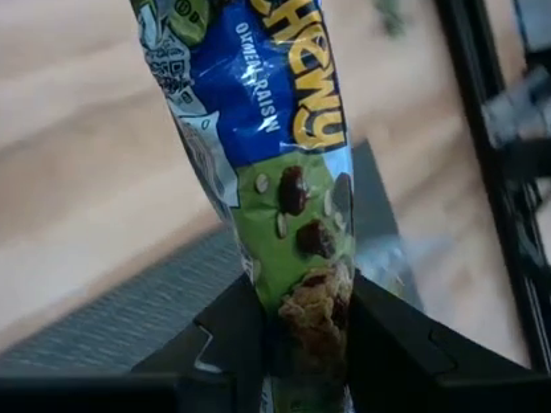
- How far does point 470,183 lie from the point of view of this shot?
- ~546 mm
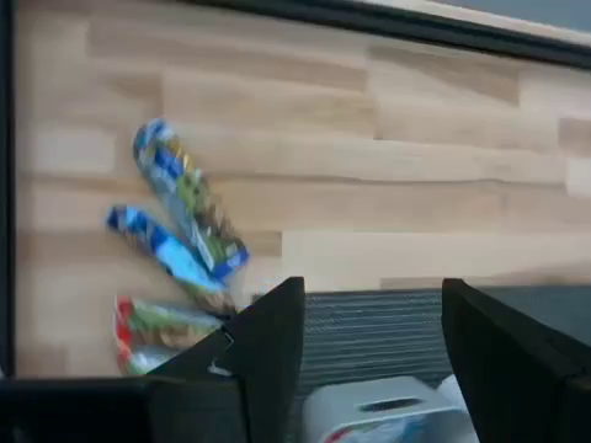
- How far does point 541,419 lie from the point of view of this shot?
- ~58 mm
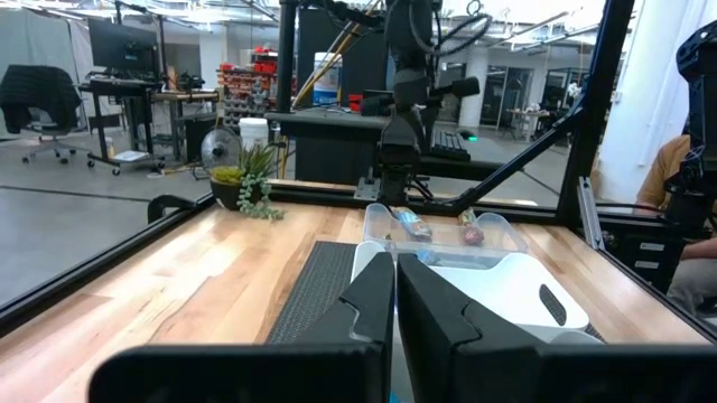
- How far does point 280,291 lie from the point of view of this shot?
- ~466 mm
